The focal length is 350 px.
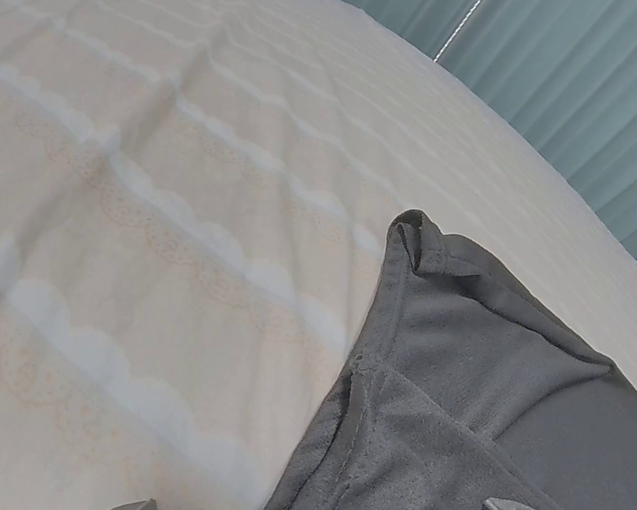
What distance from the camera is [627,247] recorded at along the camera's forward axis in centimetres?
139.9

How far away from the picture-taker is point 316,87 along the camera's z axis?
350 mm

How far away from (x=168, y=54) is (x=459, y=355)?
303mm

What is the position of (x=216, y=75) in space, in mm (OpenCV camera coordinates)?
(-80, -148, 273)

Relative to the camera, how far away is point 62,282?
111 mm

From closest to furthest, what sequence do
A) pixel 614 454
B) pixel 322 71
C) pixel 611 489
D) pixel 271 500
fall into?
pixel 271 500 → pixel 611 489 → pixel 614 454 → pixel 322 71

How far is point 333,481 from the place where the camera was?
3.86 inches

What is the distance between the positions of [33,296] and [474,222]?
336 millimetres

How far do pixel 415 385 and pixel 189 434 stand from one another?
10.0cm

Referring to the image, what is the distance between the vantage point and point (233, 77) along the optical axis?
0.934ft

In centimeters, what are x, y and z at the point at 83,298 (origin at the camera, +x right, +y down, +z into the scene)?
(-8.5, 1.2, 11.2)

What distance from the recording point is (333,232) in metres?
0.20

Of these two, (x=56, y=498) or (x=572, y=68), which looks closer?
(x=56, y=498)

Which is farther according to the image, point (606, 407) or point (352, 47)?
point (352, 47)

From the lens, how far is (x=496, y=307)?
0.750ft

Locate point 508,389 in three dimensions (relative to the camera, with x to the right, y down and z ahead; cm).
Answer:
(11.1, 7.3, 17.7)

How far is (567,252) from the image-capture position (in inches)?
18.19

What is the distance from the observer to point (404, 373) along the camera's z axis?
0.15 metres

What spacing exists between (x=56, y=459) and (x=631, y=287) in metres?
1.00

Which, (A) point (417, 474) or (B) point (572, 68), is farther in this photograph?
(B) point (572, 68)

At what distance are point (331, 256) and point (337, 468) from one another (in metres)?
0.11

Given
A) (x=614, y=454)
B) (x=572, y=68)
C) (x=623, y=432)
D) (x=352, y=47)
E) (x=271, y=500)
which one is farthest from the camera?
(x=572, y=68)

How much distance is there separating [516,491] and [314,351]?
11.6 centimetres
